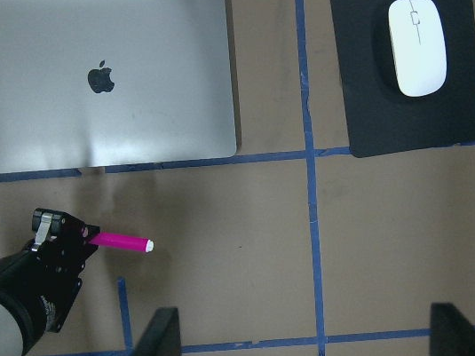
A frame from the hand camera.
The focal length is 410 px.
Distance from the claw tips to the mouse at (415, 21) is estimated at 0.400m.
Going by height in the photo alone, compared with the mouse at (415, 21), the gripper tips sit lower.
